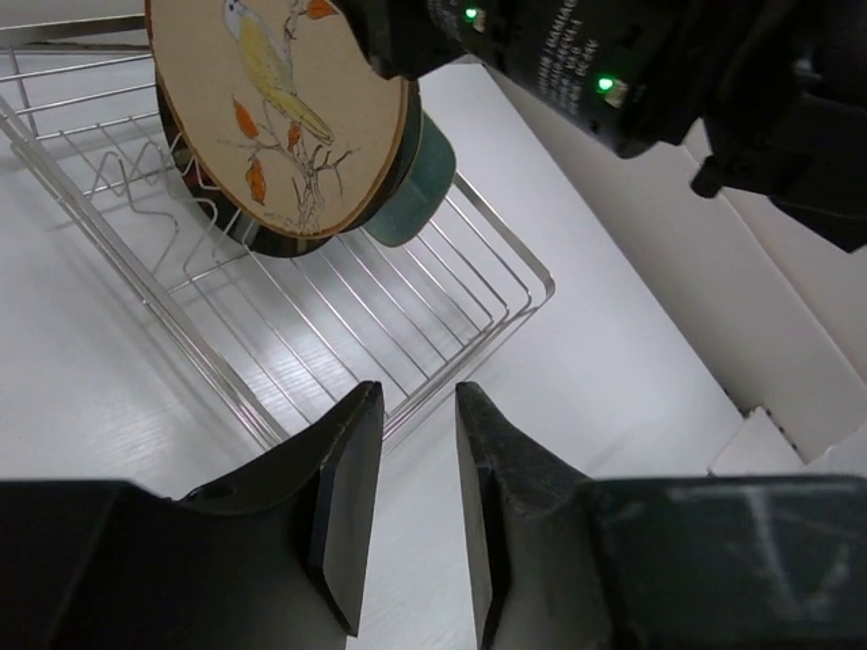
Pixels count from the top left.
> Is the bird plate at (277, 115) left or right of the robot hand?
Left.
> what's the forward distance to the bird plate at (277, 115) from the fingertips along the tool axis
Roughly 23.8 centimetres.
